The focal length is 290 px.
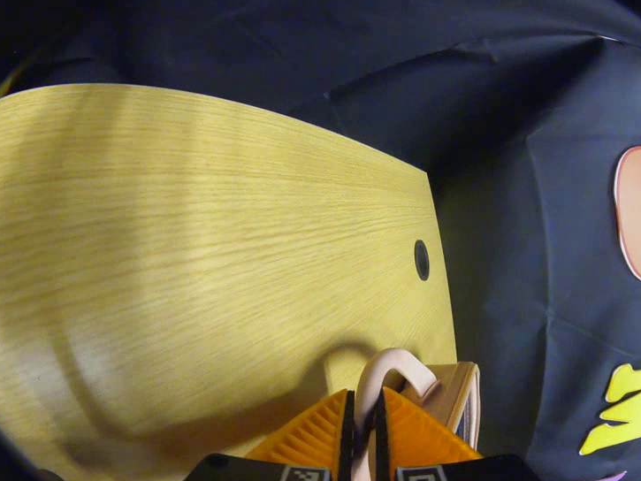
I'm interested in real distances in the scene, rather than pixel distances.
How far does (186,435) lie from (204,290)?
0.059m

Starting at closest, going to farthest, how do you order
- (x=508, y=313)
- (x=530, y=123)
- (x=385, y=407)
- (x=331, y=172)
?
1. (x=385, y=407)
2. (x=331, y=172)
3. (x=530, y=123)
4. (x=508, y=313)

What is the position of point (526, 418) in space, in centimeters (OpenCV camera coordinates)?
(38.2, 38.5, 32.3)

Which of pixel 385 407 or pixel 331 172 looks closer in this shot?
pixel 385 407

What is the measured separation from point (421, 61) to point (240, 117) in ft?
1.144

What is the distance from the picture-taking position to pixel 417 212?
31.5cm

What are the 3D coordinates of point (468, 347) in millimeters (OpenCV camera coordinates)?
(250, 208, 399)

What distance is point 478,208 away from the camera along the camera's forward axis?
37.1 cm

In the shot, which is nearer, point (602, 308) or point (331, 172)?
point (331, 172)

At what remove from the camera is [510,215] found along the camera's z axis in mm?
343

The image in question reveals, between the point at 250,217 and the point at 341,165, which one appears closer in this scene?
the point at 250,217

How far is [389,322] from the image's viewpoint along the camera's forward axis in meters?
0.203

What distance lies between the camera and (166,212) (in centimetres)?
8.2

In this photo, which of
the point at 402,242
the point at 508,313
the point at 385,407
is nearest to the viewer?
the point at 385,407

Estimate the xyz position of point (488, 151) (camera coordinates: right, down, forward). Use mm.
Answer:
(242, -161, 349)

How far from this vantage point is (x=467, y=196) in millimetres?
380

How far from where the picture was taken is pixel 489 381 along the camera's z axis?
14.80 inches

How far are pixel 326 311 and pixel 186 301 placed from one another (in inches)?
3.11

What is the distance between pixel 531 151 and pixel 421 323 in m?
0.326

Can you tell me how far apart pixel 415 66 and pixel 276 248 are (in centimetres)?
38.1

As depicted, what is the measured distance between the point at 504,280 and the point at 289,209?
1.244 feet

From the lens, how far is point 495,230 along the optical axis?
360 millimetres

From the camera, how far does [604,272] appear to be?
0.257m
